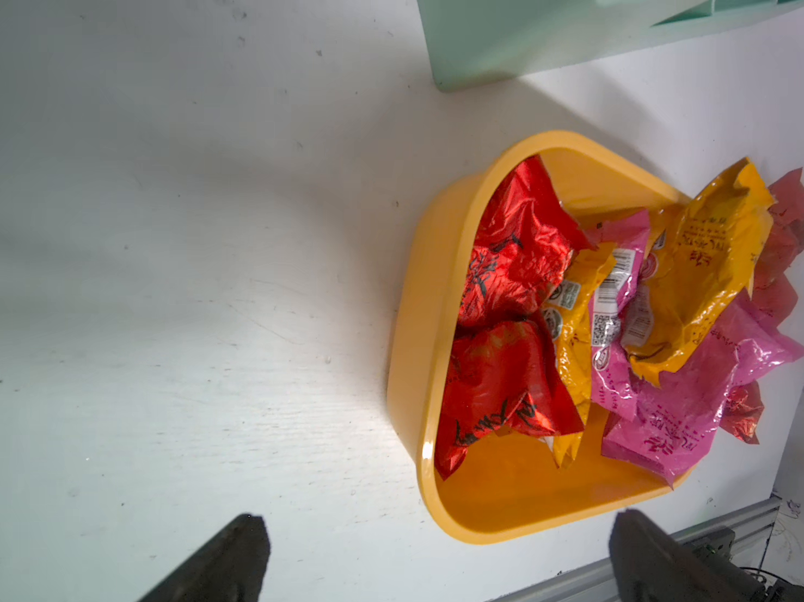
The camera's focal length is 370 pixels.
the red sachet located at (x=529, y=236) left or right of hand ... right
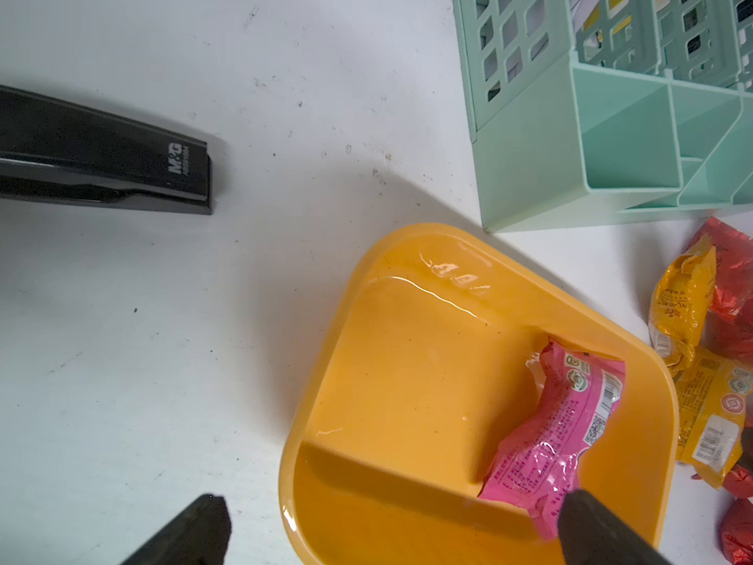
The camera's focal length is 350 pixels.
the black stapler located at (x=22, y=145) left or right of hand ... left
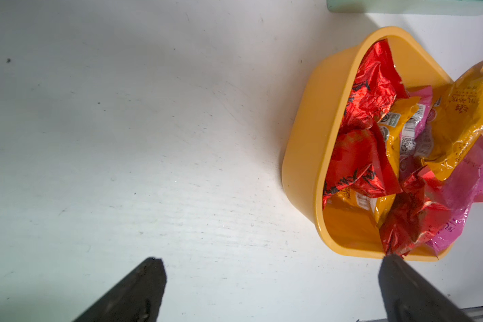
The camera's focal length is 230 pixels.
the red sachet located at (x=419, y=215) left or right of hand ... right
